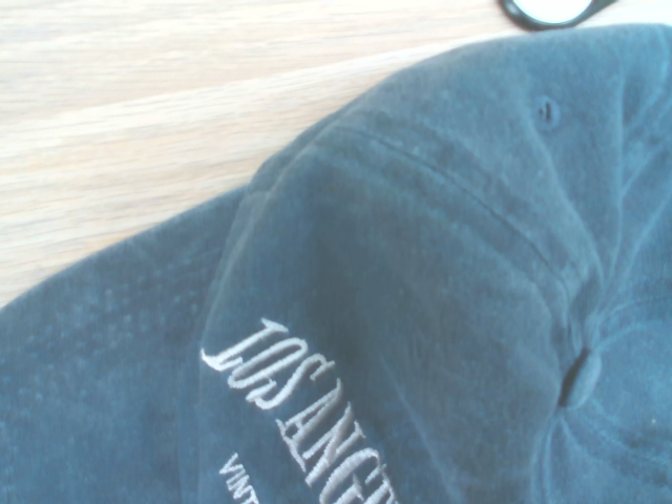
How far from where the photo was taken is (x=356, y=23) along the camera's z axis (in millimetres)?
185

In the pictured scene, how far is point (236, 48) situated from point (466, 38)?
6.6 centimetres

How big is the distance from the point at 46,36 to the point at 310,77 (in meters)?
0.071

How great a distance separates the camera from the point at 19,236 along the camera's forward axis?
16.8 cm

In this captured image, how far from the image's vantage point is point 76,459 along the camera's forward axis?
156 millimetres

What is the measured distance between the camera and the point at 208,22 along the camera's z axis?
17.6 centimetres

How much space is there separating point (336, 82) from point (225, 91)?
32 mm

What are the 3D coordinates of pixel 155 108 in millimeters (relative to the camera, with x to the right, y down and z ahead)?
(-49, -37, 174)

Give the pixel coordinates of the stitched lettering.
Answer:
(305,416)

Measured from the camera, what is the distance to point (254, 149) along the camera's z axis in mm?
180

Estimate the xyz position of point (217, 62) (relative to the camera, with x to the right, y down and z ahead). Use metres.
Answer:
(-0.033, -0.051, 0.177)

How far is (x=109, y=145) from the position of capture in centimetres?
17.2

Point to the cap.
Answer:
(441, 316)

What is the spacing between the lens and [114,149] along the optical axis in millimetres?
172

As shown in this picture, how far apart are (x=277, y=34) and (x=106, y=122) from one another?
53 mm

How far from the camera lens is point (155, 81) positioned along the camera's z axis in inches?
6.84
